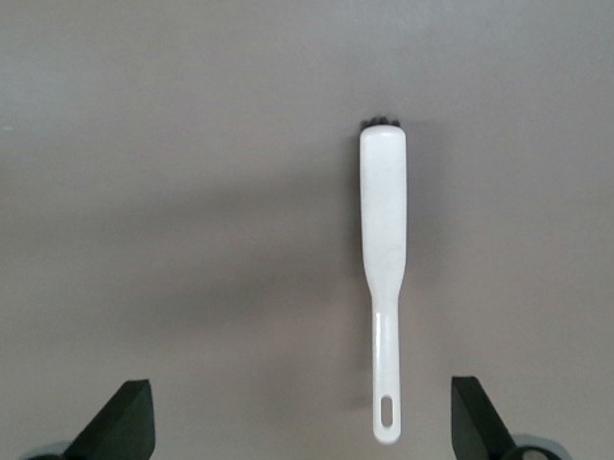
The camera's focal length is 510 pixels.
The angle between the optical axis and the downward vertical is 18°.
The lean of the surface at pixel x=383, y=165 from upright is 88°.
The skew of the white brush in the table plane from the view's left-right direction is 87°.
